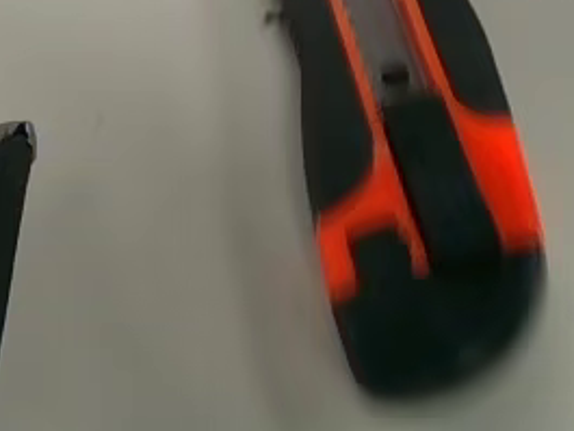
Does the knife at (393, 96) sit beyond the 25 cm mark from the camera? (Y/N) N
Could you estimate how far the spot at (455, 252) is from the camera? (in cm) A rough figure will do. 13 cm
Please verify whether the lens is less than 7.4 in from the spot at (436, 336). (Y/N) Y
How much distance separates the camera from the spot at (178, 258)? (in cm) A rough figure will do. 13 cm
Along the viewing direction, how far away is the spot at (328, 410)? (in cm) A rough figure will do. 13 cm
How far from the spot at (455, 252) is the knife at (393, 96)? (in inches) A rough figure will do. 1 in
